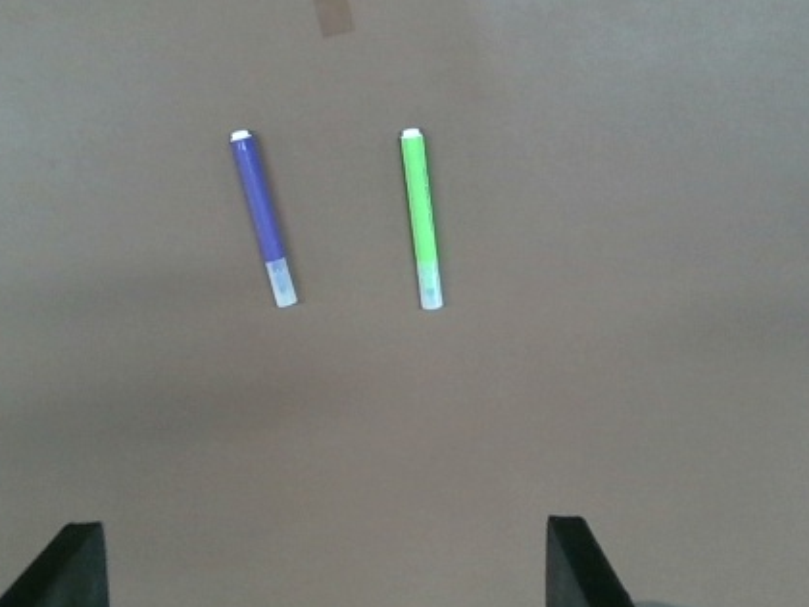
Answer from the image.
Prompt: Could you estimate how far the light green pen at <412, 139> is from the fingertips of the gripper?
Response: 396 millimetres

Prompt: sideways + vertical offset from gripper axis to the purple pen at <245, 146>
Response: left: 86 millimetres / up: 105 millimetres

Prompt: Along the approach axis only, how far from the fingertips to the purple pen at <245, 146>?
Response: 384 millimetres

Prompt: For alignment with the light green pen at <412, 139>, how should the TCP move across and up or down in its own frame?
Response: right: 35 millimetres / up: 110 millimetres

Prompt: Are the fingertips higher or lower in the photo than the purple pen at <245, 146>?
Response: lower

